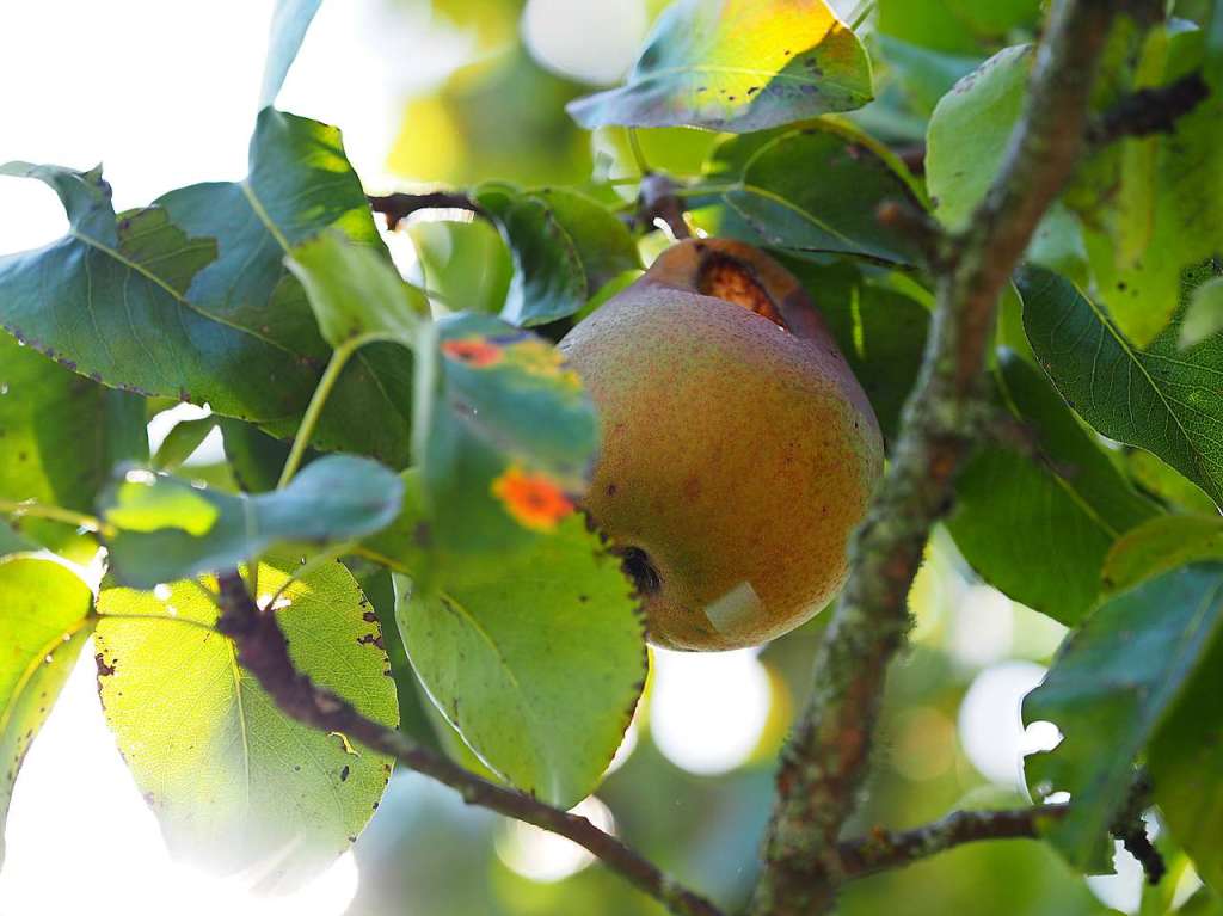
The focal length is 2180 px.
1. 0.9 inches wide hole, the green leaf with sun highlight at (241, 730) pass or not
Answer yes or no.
no
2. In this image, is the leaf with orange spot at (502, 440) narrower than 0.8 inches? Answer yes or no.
no
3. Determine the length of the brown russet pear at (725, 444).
2.8 inches
